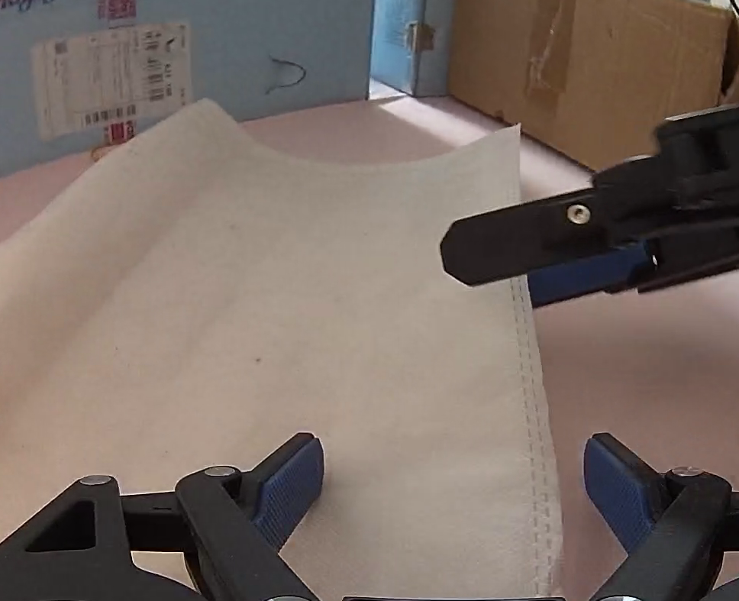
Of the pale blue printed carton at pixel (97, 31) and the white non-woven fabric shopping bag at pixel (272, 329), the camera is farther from the pale blue printed carton.
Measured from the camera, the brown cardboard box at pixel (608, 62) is 33.5 cm away.
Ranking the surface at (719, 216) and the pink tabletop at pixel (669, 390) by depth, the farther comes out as the pink tabletop at pixel (669, 390).
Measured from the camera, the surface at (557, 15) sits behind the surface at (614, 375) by 16.2 cm.
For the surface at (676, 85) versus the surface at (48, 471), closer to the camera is the surface at (48, 471).
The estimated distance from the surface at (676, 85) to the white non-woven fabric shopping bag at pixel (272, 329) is 26.8 cm.
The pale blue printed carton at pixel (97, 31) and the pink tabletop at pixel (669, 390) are 43.4 cm apart.
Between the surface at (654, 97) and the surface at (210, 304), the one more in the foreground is the surface at (210, 304).
